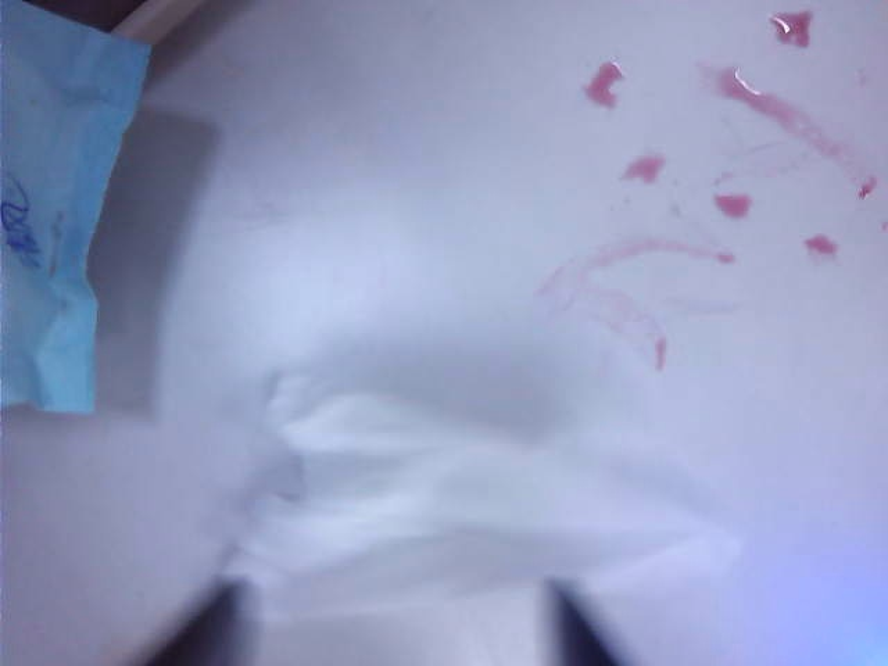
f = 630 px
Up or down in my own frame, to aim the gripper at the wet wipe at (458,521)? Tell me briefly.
It's down in the gripper's frame.

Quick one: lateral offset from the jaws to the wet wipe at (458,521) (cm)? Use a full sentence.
Centering the tool tip on the wet wipe at (458,521) calls for a sideways translation of 0.9 cm right.

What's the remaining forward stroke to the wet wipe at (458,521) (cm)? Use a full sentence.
The forward distance from the fingertips along the gripper's pointing direction to the wet wipe at (458,521) is 11.6 cm.

